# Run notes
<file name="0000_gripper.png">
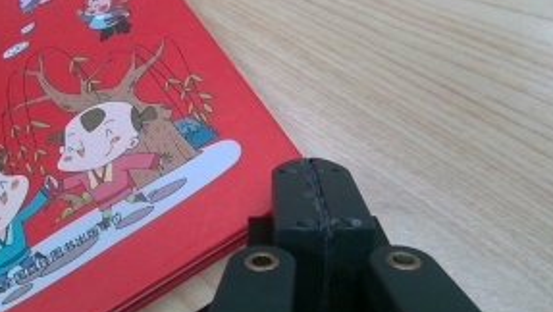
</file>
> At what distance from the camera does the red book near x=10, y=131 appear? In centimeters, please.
12.0 cm
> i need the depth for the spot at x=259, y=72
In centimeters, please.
14.4 cm
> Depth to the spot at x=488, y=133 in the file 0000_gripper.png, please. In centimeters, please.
12.1 cm
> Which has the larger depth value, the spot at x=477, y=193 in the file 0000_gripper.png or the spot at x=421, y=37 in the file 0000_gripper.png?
The spot at x=421, y=37 in the file 0000_gripper.png
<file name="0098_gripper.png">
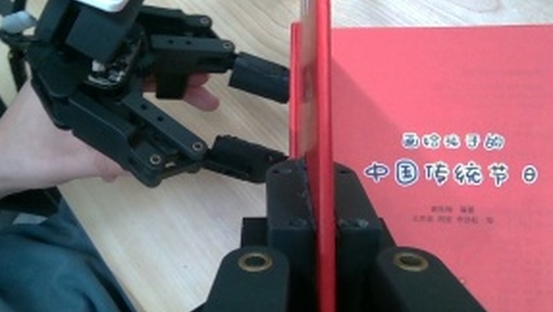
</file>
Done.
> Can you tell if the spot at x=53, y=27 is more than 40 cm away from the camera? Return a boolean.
False
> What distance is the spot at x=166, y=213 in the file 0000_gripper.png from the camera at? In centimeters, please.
9.6 cm
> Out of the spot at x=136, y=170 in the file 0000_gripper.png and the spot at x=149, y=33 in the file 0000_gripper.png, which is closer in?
The spot at x=136, y=170 in the file 0000_gripper.png
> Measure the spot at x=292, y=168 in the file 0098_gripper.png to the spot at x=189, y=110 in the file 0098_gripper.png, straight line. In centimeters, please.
26.4 cm
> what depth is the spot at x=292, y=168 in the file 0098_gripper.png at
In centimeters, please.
10.5 cm
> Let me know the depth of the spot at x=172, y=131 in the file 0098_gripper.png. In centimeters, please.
20.7 cm
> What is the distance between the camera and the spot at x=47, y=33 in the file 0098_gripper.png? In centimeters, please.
18.4 cm
